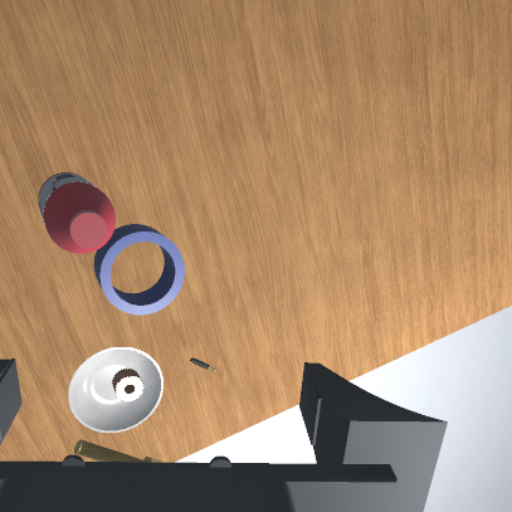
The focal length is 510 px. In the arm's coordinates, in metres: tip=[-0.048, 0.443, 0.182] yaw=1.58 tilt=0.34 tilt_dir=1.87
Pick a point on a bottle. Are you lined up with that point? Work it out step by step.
Bottle: at (76, 213)
Spot straight below the gripper: (71, 228)
Gap right in the image ≈ 0.005 m
Gap up in the image ≈ 0.011 m
Image right, in the arm's axes = (cos(yaw), sin(yaw)) = (cos(1.58), sin(1.58)) = (-0.009, 1.000)
Image up, in the arm's axes = (-sin(yaw), cos(yaw)) = (-1.000, -0.009)
Move = gap right * image right + gap up * image up = 0.005 * (-0.009, 1.000) + 0.011 * (-1.000, -0.009) = (-0.011, 0.005) m
Goal = tip + move = (-0.048, 0.443) + (-0.011, 0.005) = (-0.059, 0.448) m
Distance to move = sqrt((-0.011)^2 + 0.005^2) = 0.012 m
Lined up (within 0.02 m)? 0.012 < 0.02, so yes
